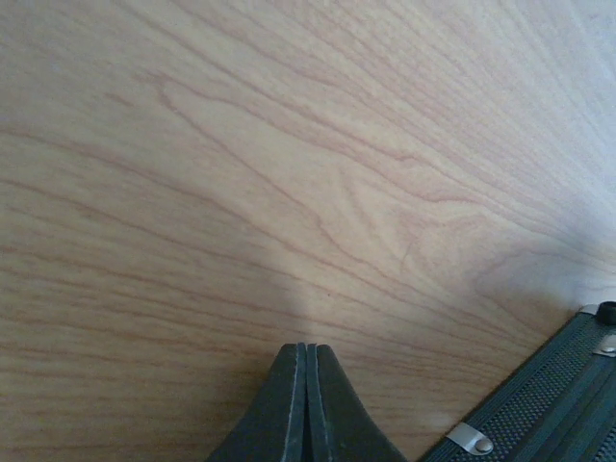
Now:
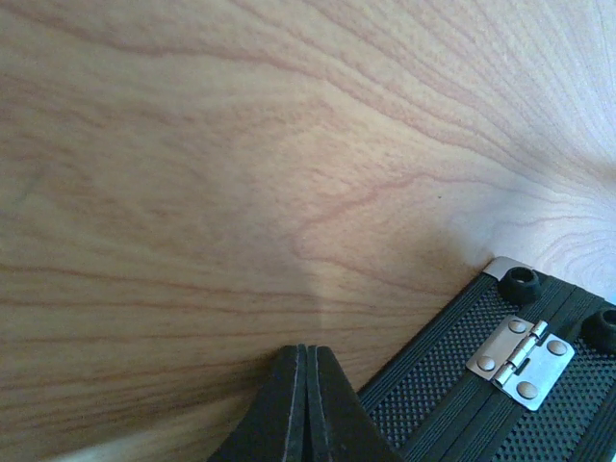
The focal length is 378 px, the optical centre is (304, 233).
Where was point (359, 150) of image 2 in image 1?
[497, 235]
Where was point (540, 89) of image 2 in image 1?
[578, 196]
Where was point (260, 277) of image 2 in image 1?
[464, 301]
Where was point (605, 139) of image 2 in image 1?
out of view
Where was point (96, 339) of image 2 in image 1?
[414, 322]
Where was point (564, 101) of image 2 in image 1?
[596, 202]
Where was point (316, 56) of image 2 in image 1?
[479, 194]
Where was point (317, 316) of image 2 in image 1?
[486, 333]
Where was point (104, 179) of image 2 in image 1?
[423, 247]
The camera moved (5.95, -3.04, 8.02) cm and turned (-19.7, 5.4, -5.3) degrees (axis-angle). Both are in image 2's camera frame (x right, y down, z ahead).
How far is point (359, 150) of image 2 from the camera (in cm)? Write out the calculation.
In image 1: (497, 235)
Lens distortion: small
With the camera's turn undone = (497, 235) rotated by (19.7, -5.4, 5.3) degrees = (467, 120)
Disparity in x = 467 - 359 = 108 px
Pixels from centre = 467 - 304 = 163 px
Depth = (focal length * move right - pixels from centre * move ahead) / disparity = (378 * 5.95 - 163 * 8.02) / 108 = (2249.1 - 1307.26) / 108 = 941.84 / 108 = 8.7 cm
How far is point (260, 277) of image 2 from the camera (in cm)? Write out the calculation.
In image 1: (464, 301)
Lens distortion: small
With the camera's turn undone = (464, 301) rotated by (19.7, -5.4, 5.3) degrees = (422, 182)
Disparity in x = 422 - 260 = 162 px
Pixels from centre = 422 - 304 = 118 px
Depth = (focal length * move right - pixels from centre * move ahead) / disparity = (378 * 5.95 - 118 * 8.02) / 162 = (2249.1 - 946.36) / 162 = 1302.74 / 162 = 8.0 cm
